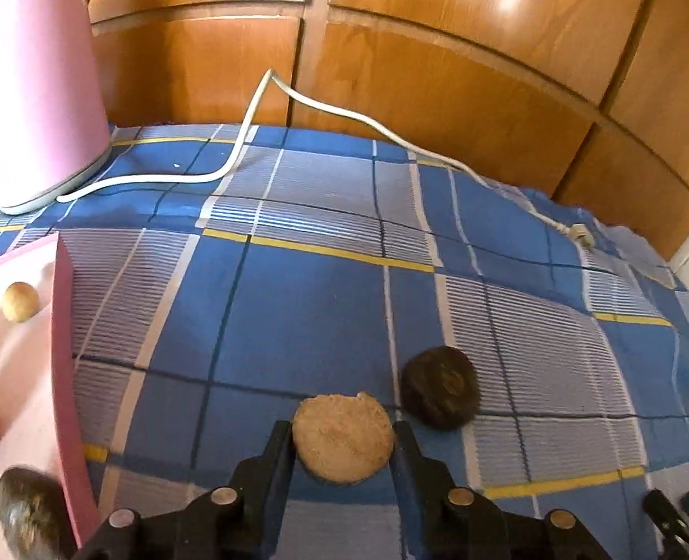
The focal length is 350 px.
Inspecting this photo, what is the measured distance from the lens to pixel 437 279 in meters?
0.236

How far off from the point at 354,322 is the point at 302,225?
88 millimetres

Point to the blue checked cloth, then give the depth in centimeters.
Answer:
[321,297], 20.2 centimeters

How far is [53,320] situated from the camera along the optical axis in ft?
0.390

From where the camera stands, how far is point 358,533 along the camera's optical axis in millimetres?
113

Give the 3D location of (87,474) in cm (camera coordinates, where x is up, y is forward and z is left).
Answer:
(-7.6, 9.7, 11.0)

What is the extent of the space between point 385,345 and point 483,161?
335mm

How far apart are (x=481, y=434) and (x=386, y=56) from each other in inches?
14.73

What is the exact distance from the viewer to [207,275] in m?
0.195

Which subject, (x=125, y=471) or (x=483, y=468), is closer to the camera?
(x=125, y=471)

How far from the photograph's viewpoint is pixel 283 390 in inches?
6.11

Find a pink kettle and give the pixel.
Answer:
(26,89)

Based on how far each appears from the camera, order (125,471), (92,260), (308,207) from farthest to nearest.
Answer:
1. (308,207)
2. (92,260)
3. (125,471)

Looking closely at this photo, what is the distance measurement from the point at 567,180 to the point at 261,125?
415mm

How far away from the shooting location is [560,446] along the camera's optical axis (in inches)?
6.33

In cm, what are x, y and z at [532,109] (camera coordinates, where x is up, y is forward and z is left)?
(22.5, 35.1, -23.1)

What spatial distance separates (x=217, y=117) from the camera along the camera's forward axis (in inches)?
14.57

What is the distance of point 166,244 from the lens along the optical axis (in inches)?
8.08

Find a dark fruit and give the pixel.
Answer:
(440, 379)
